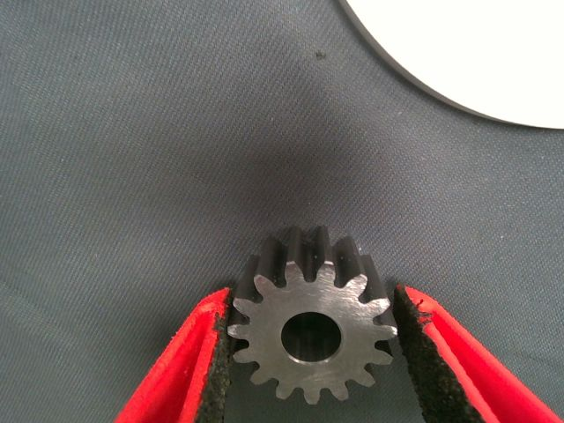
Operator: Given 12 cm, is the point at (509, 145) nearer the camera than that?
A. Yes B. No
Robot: A
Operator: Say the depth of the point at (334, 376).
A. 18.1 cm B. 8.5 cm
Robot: B
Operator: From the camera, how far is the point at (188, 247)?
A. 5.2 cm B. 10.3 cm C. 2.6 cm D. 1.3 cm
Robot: B
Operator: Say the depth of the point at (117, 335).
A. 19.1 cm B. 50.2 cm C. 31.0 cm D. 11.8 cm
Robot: D
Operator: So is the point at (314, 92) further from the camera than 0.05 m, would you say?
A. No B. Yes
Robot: B
